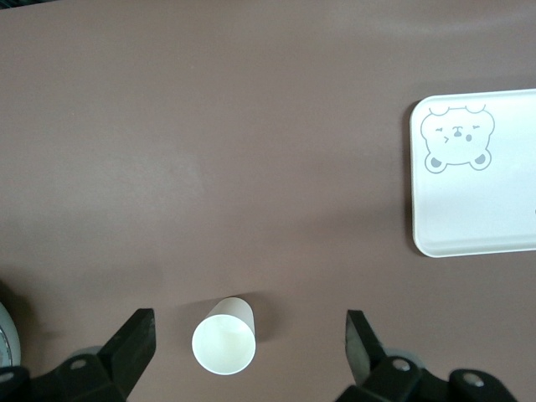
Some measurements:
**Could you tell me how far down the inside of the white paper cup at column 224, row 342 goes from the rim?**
Approximately 8 cm

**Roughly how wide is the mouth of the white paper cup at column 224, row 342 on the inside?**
Approximately 7 cm

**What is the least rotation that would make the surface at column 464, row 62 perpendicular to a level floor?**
Approximately 90°

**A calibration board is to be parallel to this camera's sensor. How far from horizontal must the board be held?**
Approximately 5°

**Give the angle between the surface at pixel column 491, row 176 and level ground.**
Approximately 0°

